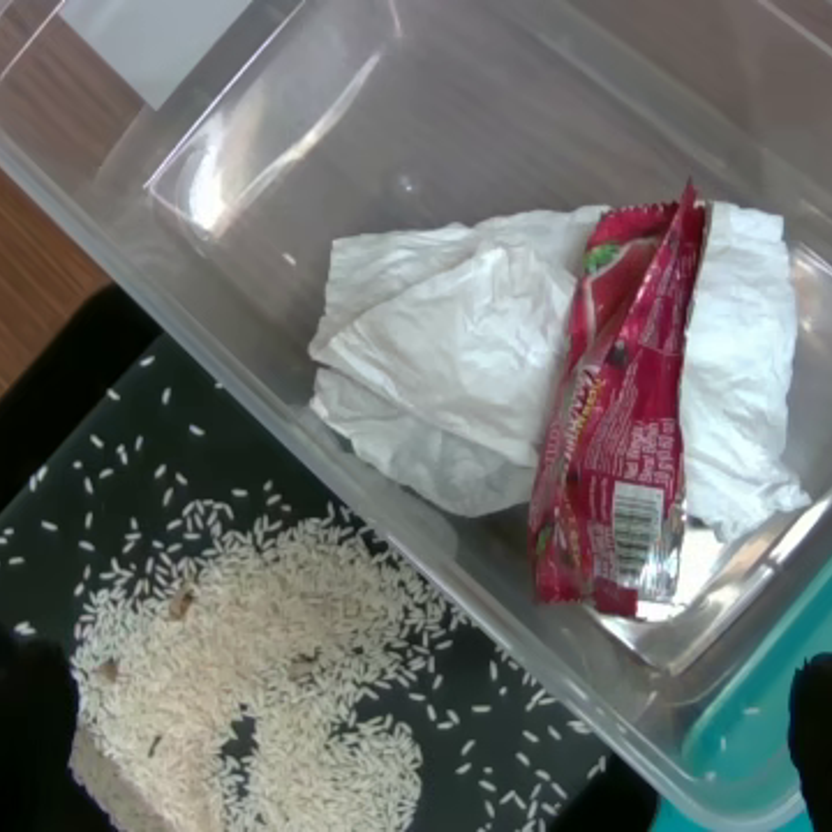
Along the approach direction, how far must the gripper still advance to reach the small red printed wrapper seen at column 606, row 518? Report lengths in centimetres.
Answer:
13.0
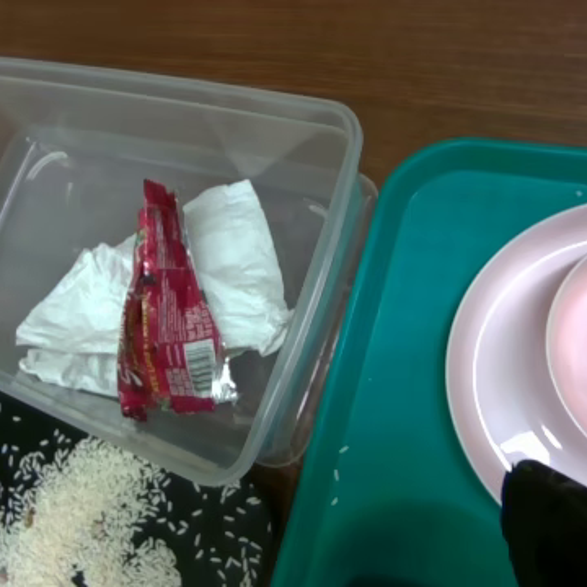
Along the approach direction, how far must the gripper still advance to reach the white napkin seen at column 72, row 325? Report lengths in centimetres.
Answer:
20.4
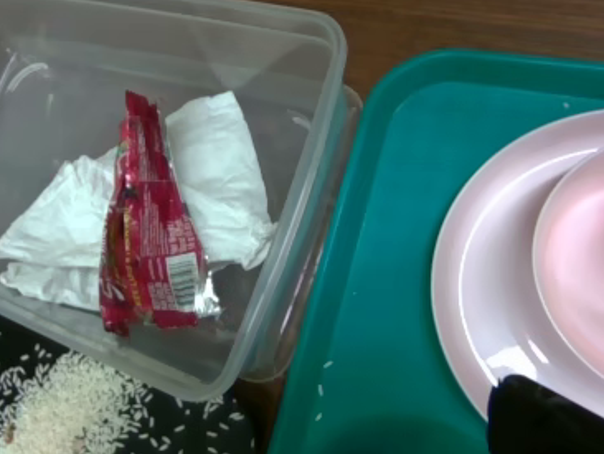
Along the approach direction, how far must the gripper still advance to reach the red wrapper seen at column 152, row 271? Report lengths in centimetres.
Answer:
18.2
